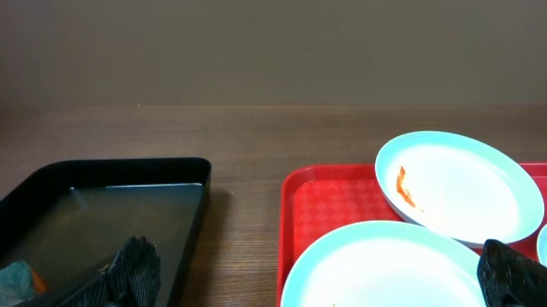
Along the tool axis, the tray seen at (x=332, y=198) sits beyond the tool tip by 24.1 centimeters.
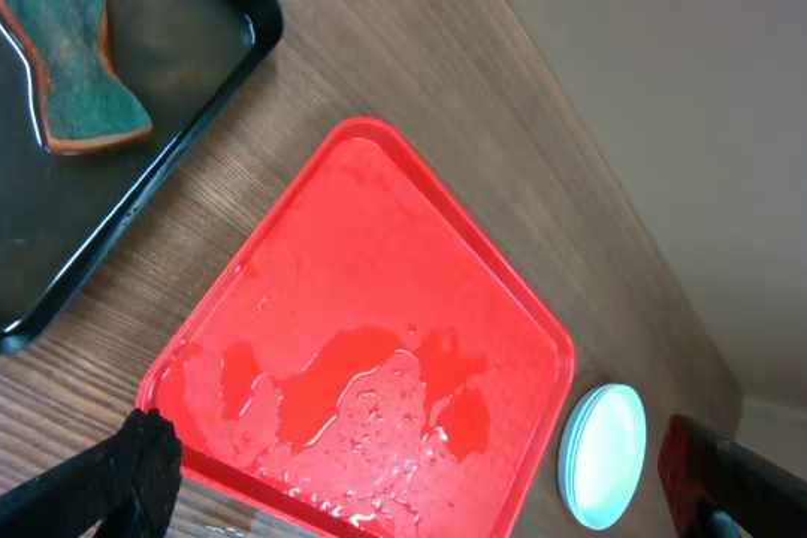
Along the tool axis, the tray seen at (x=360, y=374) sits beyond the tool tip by 25.7 centimeters.
